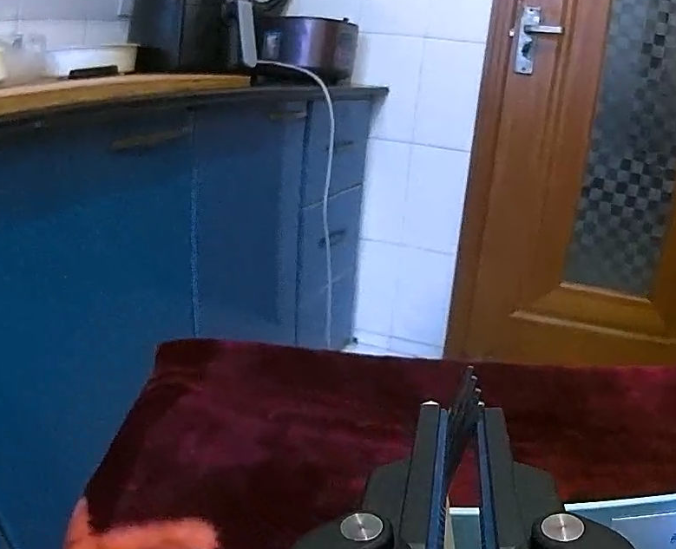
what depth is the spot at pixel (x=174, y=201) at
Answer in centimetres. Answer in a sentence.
The range from the camera to the spot at pixel (x=174, y=201) is 76.8 centimetres.
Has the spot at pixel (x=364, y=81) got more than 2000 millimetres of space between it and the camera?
No.
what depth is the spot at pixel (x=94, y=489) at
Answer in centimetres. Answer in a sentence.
The range from the camera to the spot at pixel (x=94, y=489) is 29.1 centimetres.
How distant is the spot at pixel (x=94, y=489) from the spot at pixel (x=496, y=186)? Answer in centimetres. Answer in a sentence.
The Euclidean distance from the spot at pixel (x=496, y=186) to the spot at pixel (x=94, y=489) measures 125.7 centimetres.
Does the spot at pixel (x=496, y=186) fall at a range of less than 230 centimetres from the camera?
Yes.
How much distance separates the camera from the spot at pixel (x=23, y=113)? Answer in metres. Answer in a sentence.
The camera is separated from the spot at pixel (x=23, y=113) by 0.465 metres.
